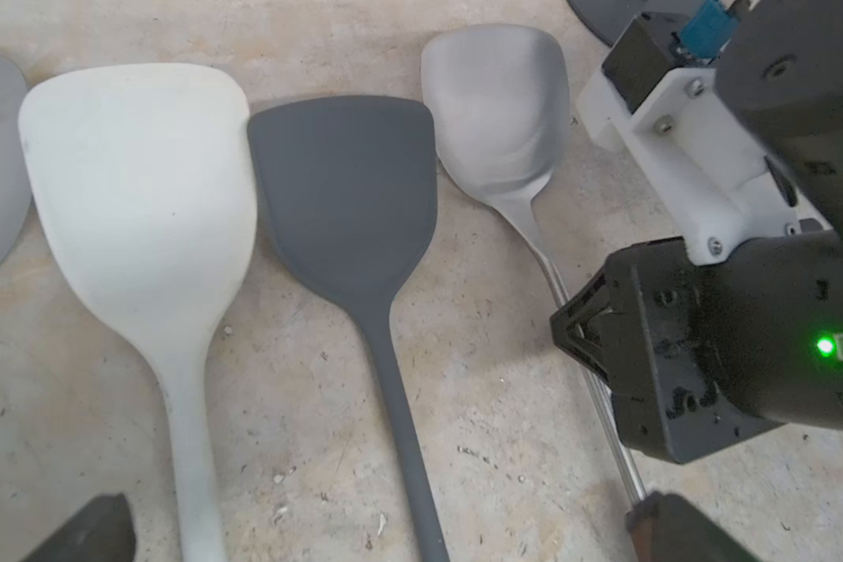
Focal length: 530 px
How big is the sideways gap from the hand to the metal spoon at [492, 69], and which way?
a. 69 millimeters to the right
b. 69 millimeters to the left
a
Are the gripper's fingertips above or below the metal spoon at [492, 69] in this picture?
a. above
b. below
b
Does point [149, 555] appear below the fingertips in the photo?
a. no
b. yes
b
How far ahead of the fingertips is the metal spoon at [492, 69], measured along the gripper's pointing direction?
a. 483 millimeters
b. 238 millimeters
b
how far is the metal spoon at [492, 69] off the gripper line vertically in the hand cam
19 millimeters up
